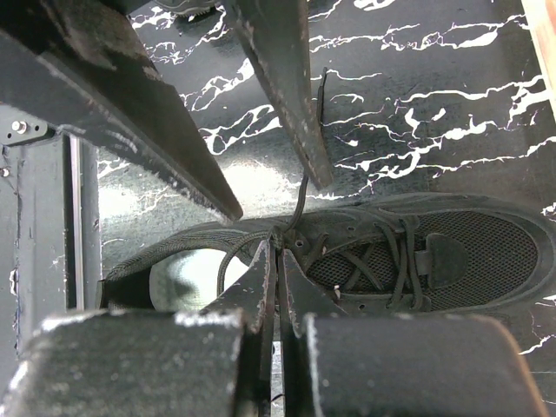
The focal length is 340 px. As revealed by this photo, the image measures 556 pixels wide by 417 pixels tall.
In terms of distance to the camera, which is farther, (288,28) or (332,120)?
(332,120)

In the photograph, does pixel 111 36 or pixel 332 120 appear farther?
pixel 332 120

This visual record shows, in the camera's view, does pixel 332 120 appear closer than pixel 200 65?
Yes

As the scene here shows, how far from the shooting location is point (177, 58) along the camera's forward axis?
33.4cm

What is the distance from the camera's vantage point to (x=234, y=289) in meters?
0.096

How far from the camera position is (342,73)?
286 mm

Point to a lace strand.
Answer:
(301, 195)

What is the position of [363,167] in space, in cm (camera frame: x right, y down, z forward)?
(6.6, -3.6, 27.4)

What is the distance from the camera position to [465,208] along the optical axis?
19.6 centimetres

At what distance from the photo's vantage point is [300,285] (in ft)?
0.328

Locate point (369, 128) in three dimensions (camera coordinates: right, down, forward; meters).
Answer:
(0.072, -0.068, 0.276)

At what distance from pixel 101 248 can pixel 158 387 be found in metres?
0.354

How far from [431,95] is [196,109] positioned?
0.206 meters

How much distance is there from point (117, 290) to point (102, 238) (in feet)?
0.527

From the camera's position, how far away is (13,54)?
62 mm

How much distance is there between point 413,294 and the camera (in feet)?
0.599

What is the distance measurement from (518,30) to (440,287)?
0.688 ft

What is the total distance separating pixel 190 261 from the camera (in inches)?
9.77
